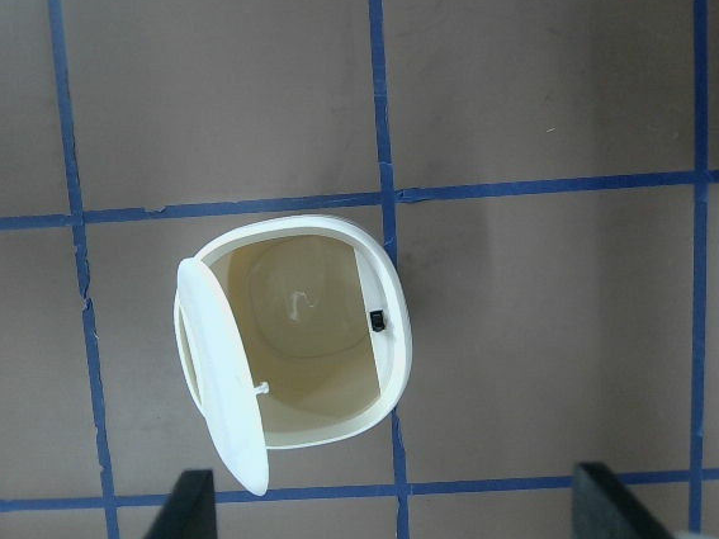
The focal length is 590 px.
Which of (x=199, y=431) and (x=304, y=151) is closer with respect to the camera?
(x=304, y=151)

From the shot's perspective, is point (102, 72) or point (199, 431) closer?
point (102, 72)

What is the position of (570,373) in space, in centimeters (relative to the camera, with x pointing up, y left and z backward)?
(-8.3, -16.7, -46.9)

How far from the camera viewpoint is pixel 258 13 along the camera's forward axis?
433 mm

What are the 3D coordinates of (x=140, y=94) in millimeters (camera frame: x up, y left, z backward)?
(133, 167, -442)

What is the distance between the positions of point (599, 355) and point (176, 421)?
13.55 inches

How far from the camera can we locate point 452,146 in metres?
0.445

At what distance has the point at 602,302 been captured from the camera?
0.461 metres

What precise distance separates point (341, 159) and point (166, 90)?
14.3 centimetres

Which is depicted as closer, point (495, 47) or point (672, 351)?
point (495, 47)

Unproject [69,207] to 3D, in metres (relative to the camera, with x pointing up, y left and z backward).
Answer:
(0.049, 0.227, -0.453)

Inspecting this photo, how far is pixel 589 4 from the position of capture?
0.429 metres

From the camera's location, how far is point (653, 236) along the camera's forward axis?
45.3 cm

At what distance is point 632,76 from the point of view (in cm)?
43.6

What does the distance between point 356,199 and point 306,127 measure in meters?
0.067

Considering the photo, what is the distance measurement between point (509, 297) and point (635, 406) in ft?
0.447

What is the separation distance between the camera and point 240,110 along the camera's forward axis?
1.454 feet

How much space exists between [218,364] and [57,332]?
24.1cm

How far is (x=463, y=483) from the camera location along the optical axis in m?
0.484

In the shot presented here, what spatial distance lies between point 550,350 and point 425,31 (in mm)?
264

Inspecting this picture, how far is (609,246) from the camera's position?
1.491 feet
